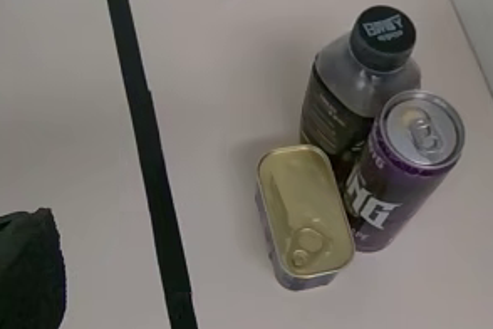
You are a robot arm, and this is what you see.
Prompt: What width must the gripper clear to close on the black cap seen at (384, 32)?
Response: 1.5 in

Prompt: From this photo, how wide is the can seen at (413, 146)?
Response: 2.0 in

Prompt: Need depth of the black-capped bottle seen at (364, 66) from the camera.
Response: 16.5 in

